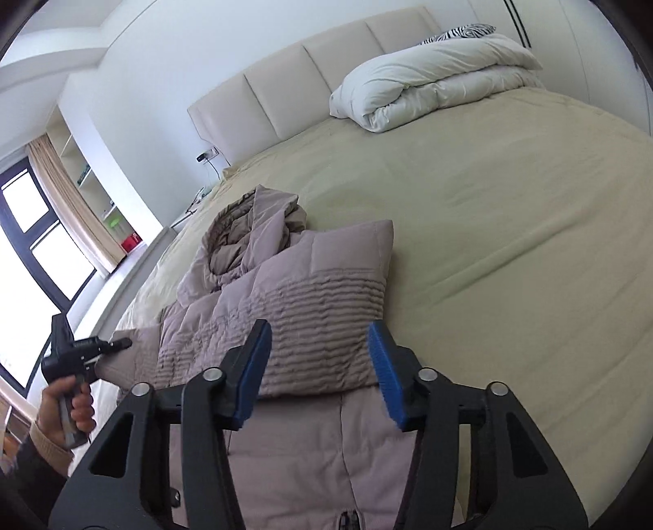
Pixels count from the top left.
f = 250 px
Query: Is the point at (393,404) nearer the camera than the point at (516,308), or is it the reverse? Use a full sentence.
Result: Looking at the point at (393,404) and the point at (516,308), the camera sits closer to the point at (393,404).
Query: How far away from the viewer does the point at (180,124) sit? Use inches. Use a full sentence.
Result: The point at (180,124) has a depth from the camera of 63.7 inches.
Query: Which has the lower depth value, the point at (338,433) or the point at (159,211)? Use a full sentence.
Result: Looking at the point at (338,433) and the point at (159,211), the camera sits closer to the point at (338,433).
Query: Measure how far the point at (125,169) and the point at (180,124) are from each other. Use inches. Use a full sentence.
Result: Measured point to point, the point at (125,169) and the point at (180,124) are 23.2 inches apart.
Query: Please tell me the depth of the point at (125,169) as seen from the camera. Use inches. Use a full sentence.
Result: The camera sees the point at (125,169) at a depth of 59.3 inches.
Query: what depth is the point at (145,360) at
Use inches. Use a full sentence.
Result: In this image, the depth of the point at (145,360) is roughly 12.4 inches.
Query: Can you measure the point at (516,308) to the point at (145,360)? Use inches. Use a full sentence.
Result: The Euclidean distance from the point at (516,308) to the point at (145,360) measures 19.1 inches.
